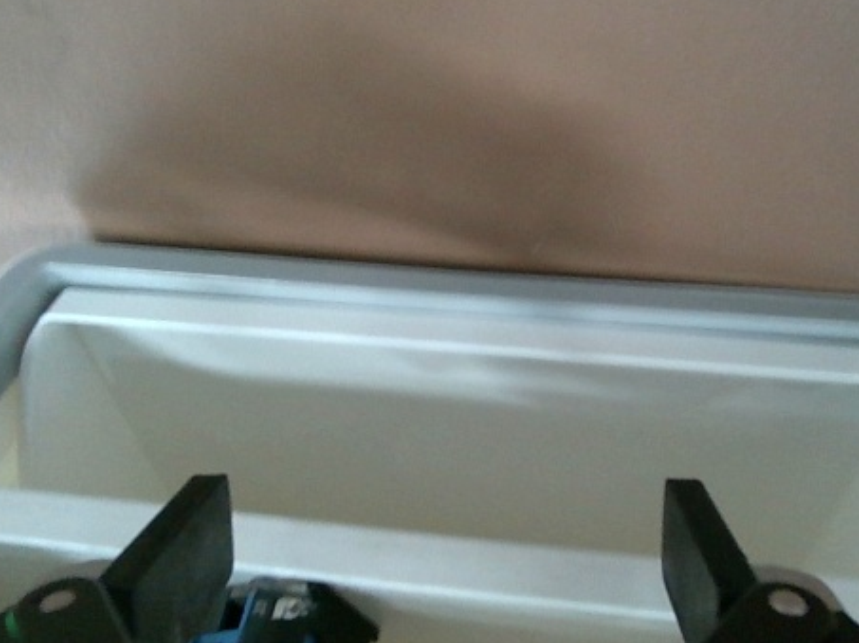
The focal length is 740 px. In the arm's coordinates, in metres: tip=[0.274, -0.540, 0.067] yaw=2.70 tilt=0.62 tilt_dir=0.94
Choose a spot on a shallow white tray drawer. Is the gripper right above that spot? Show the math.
Shallow white tray drawer: pixel (488, 294)
Spot straight below the gripper: (447, 519)
Gap right in the image ≈ 0.000 m
Gap up in the image ≈ 0.007 m
Image right, in the arm's axes = (cos(yaw), sin(yaw)) = (cos(2.70), sin(2.70)) = (-0.904, 0.427)
Image up, in the arm's axes = (-sin(yaw), cos(yaw)) = (-0.427, -0.904)
Move = gap right × image right + gap up × image up = 0.000 × (-0.904, 0.427) + 0.007 × (-0.427, -0.904) = (-0.003, -0.006) m
Target = tip + move = (0.274, -0.540) + (-0.003, -0.006) = (0.271, -0.546) m
Distance to move = √((-0.003)² + (-0.006)²) = 0.007 m
Lined up (within 0.02 m)? 0.007 < 0.02, so yes
